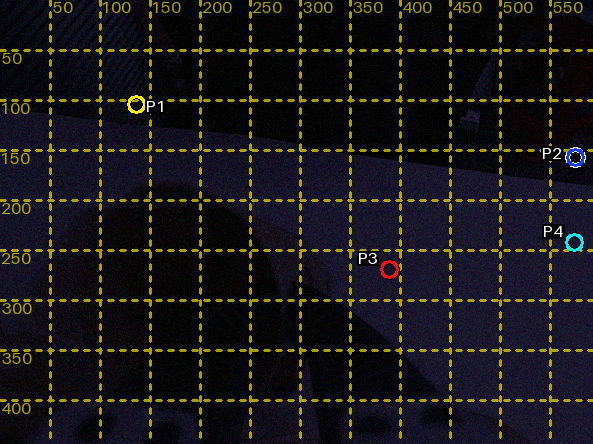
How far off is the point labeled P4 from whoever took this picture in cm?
38.4 cm
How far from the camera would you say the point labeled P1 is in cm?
119.6 cm
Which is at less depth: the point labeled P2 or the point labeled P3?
The point labeled P3
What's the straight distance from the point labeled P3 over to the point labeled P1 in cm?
106.4 cm
